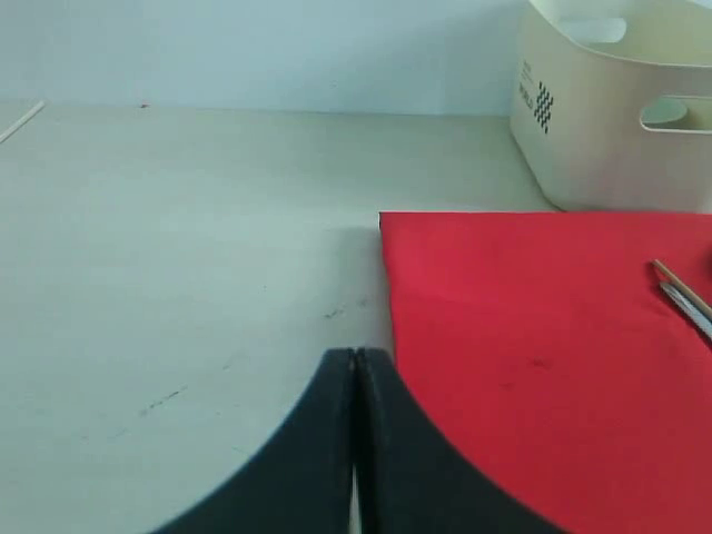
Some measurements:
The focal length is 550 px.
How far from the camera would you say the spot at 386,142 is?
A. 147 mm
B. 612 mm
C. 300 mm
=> B. 612 mm
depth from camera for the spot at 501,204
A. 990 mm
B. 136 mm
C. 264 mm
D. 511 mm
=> D. 511 mm
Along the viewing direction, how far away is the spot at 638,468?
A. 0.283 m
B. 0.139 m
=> A. 0.283 m
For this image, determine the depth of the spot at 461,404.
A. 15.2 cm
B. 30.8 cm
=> B. 30.8 cm
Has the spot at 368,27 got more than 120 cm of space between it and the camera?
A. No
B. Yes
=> A. No
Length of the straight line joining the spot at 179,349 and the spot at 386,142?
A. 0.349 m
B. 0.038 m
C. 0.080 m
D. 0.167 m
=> A. 0.349 m
